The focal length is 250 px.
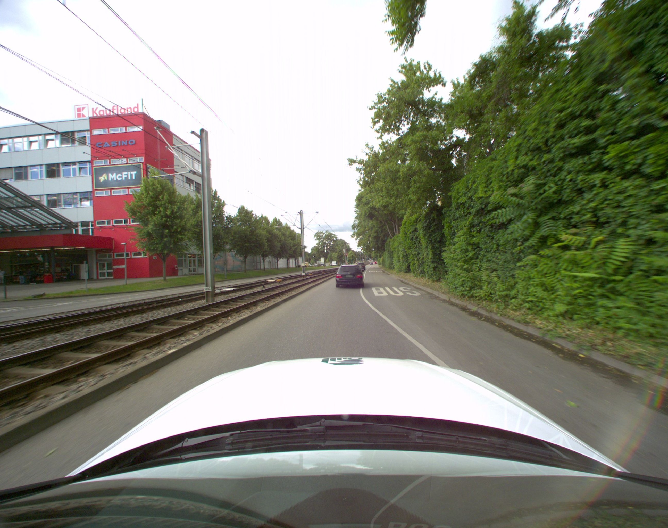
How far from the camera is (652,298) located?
339cm

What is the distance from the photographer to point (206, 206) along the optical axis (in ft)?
36.2

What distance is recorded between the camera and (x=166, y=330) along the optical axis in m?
6.22

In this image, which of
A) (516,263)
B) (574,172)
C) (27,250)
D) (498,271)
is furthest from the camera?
(27,250)

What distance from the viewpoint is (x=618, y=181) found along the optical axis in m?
3.90

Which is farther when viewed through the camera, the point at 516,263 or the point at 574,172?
the point at 516,263

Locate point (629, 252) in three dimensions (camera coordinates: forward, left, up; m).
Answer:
(3.82, -4.45, 0.15)

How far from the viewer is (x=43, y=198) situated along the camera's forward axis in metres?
35.2

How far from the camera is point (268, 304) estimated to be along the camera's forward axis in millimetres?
8577

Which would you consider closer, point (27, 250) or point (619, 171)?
point (619, 171)

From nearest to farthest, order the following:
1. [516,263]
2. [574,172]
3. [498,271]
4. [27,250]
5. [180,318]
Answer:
[574,172], [516,263], [498,271], [180,318], [27,250]

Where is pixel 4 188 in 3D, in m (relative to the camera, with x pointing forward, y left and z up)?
(23.44, 31.37, 6.89)

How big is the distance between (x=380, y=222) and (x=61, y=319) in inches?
1703

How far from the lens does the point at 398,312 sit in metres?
7.62

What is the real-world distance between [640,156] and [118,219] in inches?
1821

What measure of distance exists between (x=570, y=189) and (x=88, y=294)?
28770 mm

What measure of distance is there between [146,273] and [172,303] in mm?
30313

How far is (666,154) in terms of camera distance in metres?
3.21

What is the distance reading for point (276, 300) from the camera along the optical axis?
9.92 metres

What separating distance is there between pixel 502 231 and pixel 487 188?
1.28 metres

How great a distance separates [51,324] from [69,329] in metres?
1.73

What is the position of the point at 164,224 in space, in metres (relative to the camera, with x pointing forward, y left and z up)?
(26.91, 18.72, 4.00)

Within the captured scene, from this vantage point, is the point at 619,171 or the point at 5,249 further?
the point at 5,249
